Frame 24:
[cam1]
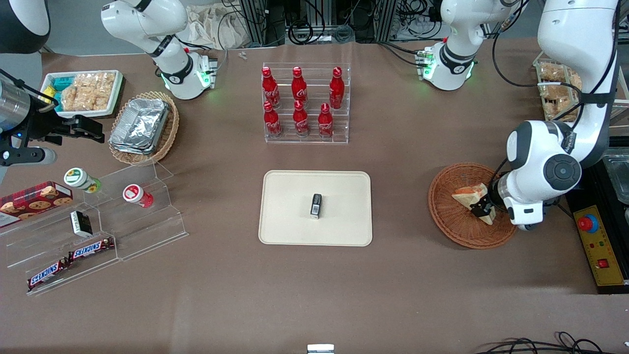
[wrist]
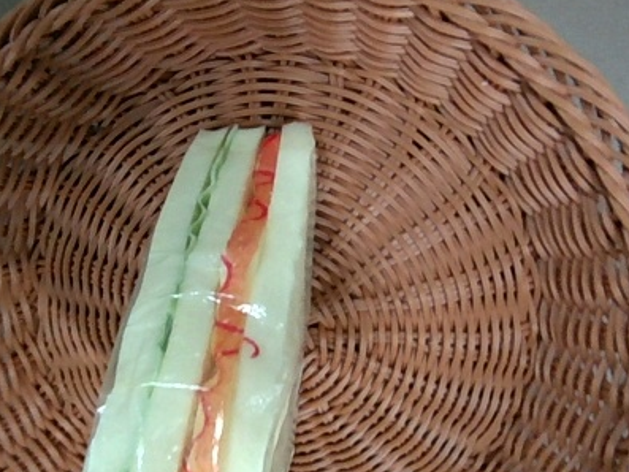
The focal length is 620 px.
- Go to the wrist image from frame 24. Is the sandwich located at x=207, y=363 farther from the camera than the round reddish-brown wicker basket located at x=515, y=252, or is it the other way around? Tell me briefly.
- The farther one is the round reddish-brown wicker basket.
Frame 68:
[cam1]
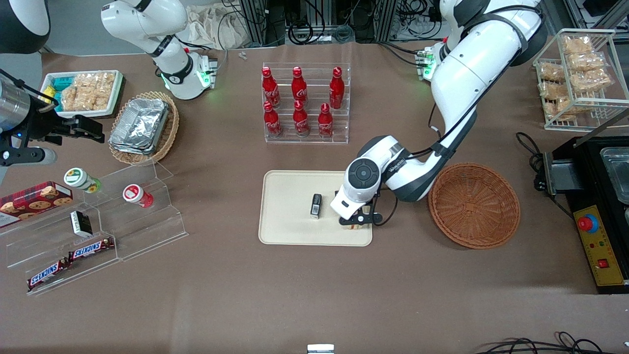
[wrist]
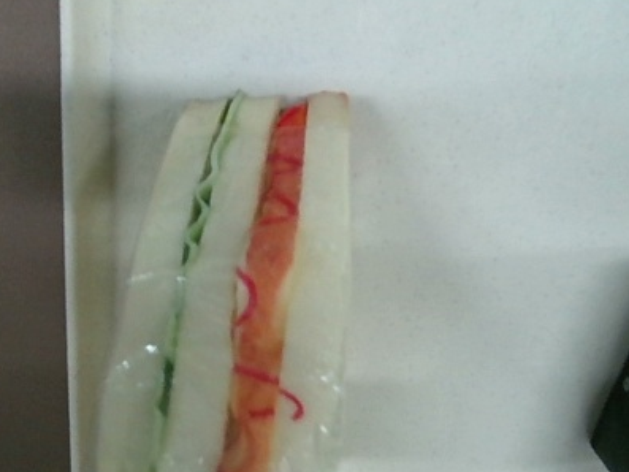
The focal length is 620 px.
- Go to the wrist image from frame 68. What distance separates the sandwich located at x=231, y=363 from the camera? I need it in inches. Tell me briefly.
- Approximately 4.6 inches.
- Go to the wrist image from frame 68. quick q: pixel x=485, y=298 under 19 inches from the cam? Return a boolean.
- True
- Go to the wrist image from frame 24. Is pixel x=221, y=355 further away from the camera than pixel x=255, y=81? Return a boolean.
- False
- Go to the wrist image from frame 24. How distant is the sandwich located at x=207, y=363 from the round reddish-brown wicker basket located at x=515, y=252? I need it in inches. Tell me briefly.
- About 5.2 inches.
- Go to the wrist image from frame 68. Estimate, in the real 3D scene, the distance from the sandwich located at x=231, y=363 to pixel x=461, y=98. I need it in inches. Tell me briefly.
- About 4.2 inches apart.
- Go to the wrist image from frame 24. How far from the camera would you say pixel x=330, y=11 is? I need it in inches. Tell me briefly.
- I'd say 8.5 inches.
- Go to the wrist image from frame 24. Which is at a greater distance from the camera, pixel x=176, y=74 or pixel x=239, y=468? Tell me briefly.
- Farther: pixel x=176, y=74
